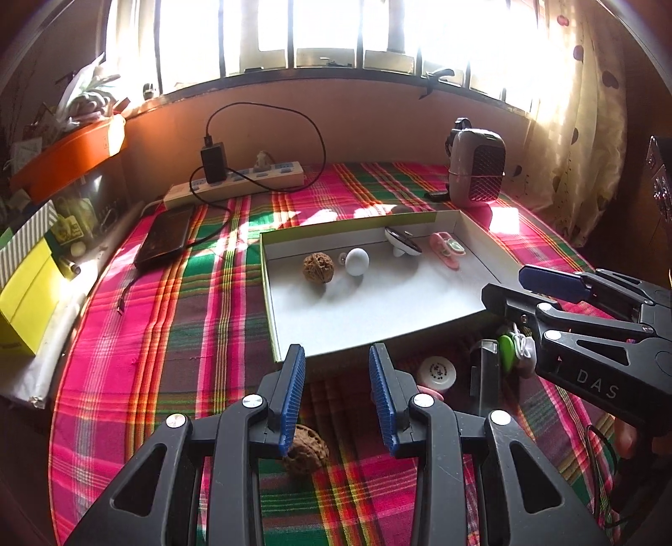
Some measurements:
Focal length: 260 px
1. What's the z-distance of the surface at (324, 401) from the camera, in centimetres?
16.2
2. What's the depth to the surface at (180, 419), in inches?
2.5
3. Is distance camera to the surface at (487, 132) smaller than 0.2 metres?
No
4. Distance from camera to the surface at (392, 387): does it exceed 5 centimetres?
Yes
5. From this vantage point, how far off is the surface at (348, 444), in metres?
0.140
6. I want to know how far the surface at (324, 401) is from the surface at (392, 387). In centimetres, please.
9.2
